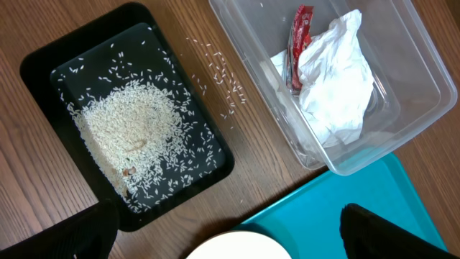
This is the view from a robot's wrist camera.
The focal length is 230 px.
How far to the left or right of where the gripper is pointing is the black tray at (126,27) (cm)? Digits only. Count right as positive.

-15.4

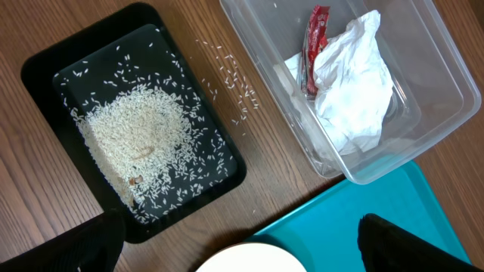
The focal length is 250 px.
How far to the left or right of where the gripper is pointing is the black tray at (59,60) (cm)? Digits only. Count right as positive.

-24.7

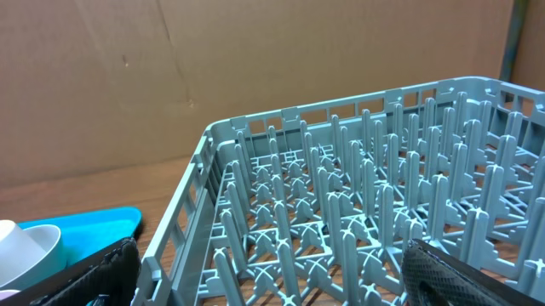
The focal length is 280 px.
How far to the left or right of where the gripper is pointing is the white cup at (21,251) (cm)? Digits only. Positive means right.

-30.1

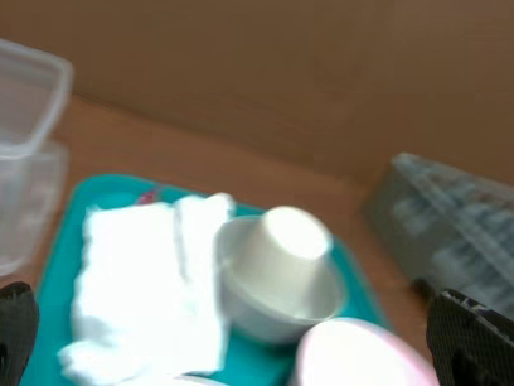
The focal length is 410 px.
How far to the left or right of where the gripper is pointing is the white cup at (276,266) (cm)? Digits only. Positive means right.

3.2

